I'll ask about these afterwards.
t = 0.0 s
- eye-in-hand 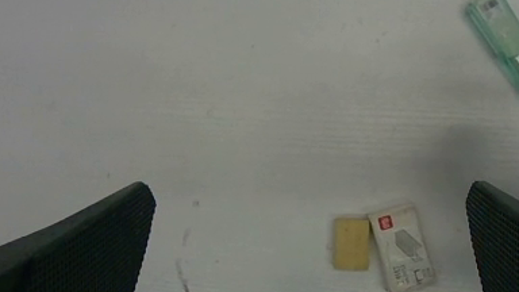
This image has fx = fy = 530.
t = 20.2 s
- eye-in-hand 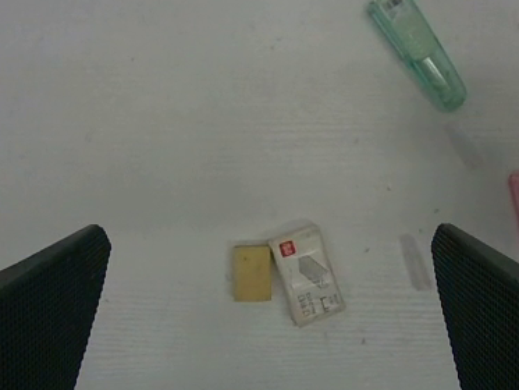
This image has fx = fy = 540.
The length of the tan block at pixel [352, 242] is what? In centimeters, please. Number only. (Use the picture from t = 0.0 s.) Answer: 3.4
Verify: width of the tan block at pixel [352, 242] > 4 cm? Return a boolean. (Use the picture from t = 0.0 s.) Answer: false
